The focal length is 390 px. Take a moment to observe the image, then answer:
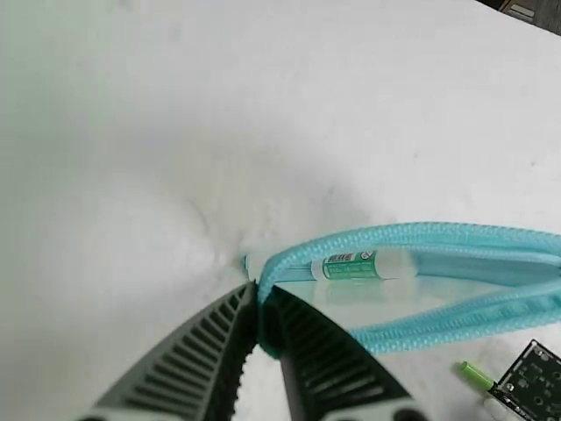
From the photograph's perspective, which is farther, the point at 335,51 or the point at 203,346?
the point at 335,51

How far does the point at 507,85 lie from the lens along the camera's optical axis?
0.332 m

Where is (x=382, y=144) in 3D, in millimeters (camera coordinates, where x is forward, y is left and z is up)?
(318, -82, 55)

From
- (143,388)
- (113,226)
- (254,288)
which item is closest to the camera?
(143,388)

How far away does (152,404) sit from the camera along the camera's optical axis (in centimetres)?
7.9

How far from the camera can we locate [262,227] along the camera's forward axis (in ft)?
0.985

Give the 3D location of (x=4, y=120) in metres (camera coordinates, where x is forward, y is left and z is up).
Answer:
(0.300, 0.209, 0.070)

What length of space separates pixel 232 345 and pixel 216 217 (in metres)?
0.202

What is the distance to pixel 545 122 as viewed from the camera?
32.9 centimetres

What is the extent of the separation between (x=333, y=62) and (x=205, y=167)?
0.445ft

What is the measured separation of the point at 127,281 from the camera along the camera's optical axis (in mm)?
287

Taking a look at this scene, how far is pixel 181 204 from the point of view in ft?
0.983

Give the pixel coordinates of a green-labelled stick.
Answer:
[354,264]

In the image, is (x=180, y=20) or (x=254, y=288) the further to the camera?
(x=180, y=20)

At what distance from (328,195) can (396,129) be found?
0.258ft

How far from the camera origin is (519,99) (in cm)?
33.1

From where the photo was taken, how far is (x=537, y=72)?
0.335 metres

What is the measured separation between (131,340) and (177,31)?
0.239 meters
